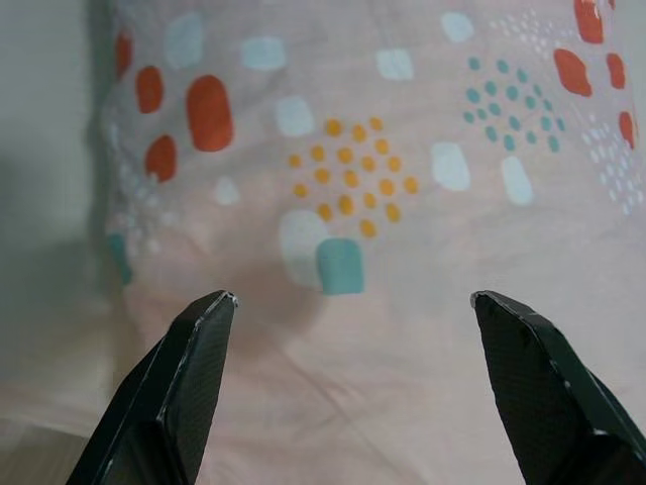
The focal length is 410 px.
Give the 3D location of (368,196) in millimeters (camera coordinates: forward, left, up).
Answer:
(175, -18, 19)

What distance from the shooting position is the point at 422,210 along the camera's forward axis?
18.0 centimetres

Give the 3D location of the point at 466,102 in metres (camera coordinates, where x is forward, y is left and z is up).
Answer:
(0.189, -0.065, 0.064)

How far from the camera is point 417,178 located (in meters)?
0.18

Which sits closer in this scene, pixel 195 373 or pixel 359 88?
pixel 195 373

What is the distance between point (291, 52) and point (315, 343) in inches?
4.87

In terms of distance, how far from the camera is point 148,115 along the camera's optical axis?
183 millimetres

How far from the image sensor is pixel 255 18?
0.556 feet

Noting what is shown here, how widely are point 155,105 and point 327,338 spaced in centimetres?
12.7

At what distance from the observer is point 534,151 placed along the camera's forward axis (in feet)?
0.65

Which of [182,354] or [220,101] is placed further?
[220,101]

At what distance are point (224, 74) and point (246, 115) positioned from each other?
0.02 metres

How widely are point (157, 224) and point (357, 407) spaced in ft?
0.41

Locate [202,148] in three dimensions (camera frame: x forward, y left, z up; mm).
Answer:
(170, 51, 39)

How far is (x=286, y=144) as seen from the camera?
0.558 ft

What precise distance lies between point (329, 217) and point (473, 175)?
2.74 inches

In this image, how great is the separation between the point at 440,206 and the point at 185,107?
0.12 meters

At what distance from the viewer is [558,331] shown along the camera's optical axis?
0.08 meters

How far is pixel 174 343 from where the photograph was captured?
3.21 inches

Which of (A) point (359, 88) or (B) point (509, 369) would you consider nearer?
(B) point (509, 369)

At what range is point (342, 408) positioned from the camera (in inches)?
7.74
